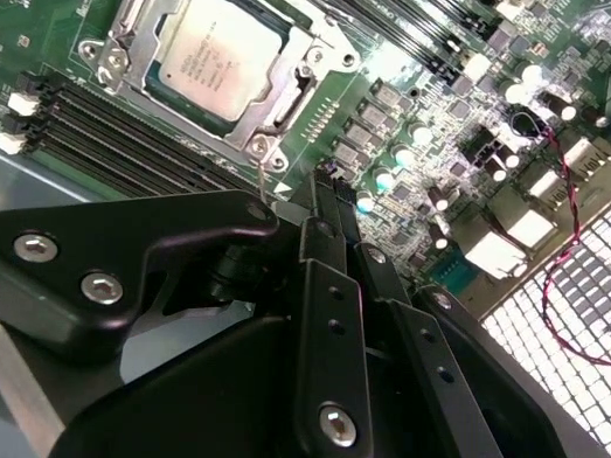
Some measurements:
The distance separating point <172, 374> and the small square silver-grey cpu at <212, 54> is roughly 150mm.
Between the small square silver-grey cpu at <212, 54> and point <172, 374>, the one that lies farther from the camera is the small square silver-grey cpu at <212, 54>.
Point <271, 241> and point <452, 429> are 57mm apart.
The distance from the camera to point <83, 262> comes out to 72mm.
Between point <83, 262> and point <362, 74>, the distance is 156mm.
The distance between the lens and point <405, 47> is 190mm.
Point <192, 7> is at a depth of 176mm.
